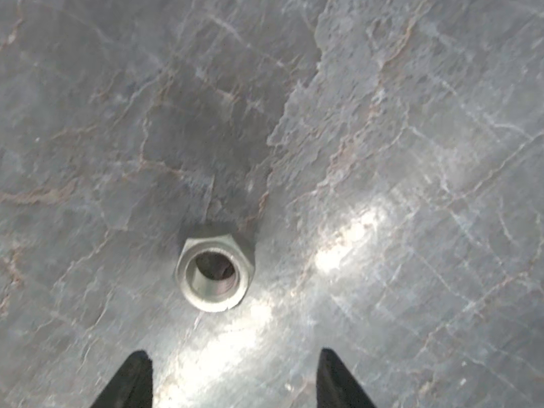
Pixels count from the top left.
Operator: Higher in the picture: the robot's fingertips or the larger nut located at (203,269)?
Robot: the larger nut located at (203,269)
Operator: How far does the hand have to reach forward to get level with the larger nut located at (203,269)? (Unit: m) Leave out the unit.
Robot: 0.031
